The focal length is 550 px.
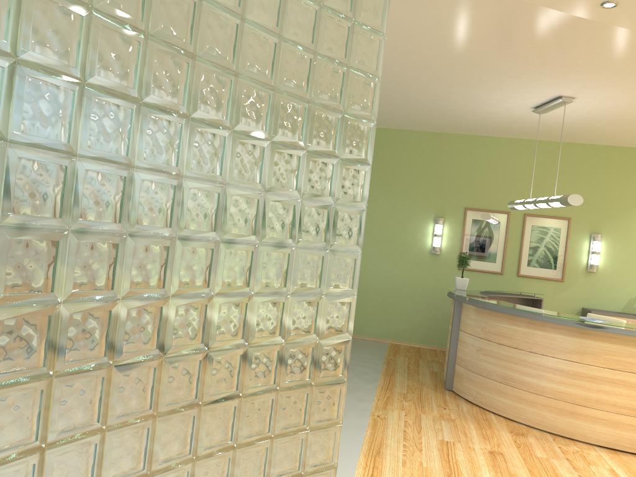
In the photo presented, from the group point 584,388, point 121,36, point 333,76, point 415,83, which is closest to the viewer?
point 121,36

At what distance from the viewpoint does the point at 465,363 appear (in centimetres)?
618

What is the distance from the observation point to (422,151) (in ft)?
29.4

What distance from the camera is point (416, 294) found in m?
8.95

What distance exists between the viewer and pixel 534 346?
542 cm

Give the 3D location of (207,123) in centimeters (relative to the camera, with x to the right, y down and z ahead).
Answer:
(-38, -39, 188)

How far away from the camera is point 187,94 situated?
1.80 m

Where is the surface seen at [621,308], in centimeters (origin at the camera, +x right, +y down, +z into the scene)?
(464, 108, 842)

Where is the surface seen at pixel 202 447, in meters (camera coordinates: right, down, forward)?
(-0.42, 0.76, 2.01)

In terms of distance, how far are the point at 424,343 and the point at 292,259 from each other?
279 inches

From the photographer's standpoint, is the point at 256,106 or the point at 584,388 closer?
the point at 256,106

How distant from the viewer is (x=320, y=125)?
232cm

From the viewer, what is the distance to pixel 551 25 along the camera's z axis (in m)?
4.36

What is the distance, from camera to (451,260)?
886 cm

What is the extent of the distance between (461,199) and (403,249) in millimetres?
1232

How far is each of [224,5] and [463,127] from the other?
23.0ft

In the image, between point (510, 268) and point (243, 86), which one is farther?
point (510, 268)

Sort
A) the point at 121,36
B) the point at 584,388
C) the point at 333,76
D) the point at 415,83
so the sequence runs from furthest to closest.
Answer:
the point at 415,83, the point at 584,388, the point at 333,76, the point at 121,36

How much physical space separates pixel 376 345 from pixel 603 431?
13.2 ft

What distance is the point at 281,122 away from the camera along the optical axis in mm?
2161

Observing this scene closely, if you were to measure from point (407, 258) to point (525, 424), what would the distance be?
3.87 meters

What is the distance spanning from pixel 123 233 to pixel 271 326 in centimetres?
79

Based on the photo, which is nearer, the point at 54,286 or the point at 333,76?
the point at 54,286
